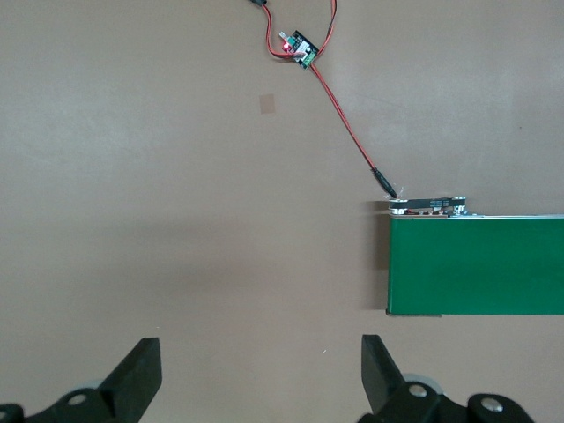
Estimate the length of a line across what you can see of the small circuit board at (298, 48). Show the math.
Physical size ≈ 6.5 cm
Edges: (281, 32), (312, 60)
Size in the image = √((312 - 281)² + (60 - 32)²) = 42 px
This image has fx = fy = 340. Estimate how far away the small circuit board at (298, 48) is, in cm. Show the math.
Depth = focal length × physical size / size in the image = 340 × 6.5 / 42 = 52.6 cm
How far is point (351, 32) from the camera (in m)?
0.526
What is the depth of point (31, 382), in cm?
64.2
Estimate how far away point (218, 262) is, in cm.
59.2
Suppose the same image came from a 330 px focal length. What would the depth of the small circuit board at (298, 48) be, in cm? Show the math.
Depth = focal length × physical size / size in the image = 330 × 6.5 / 42 = 51.1 cm
